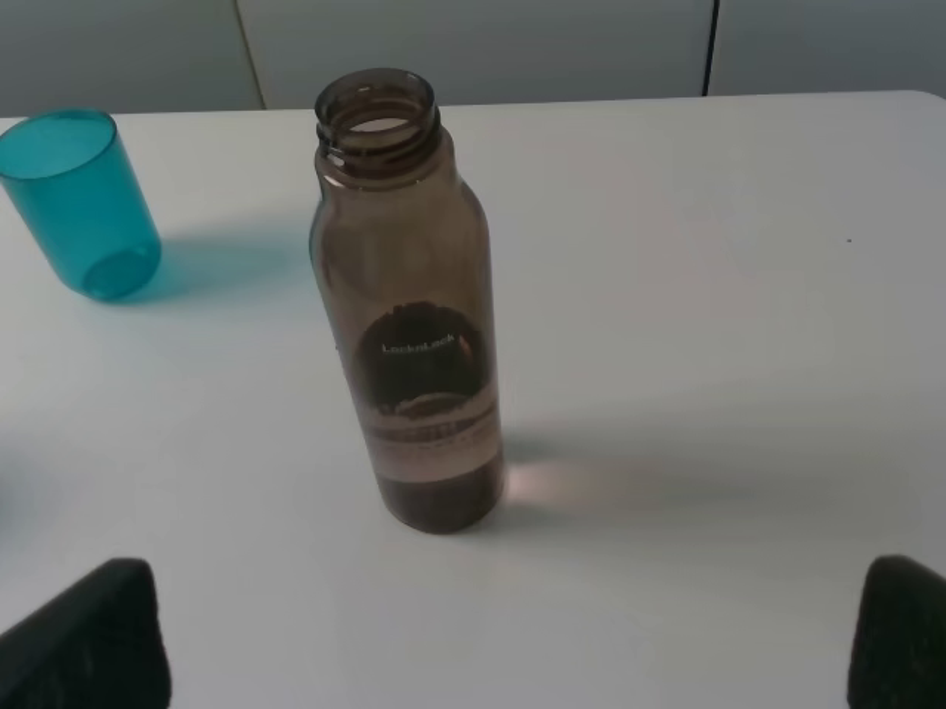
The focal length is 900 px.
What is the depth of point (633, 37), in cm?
74.9
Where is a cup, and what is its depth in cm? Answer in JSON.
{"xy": [67, 176], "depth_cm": 48.7}
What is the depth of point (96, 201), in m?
0.505
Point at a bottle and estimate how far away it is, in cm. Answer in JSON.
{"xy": [411, 402], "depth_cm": 34.7}
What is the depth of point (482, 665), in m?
0.376
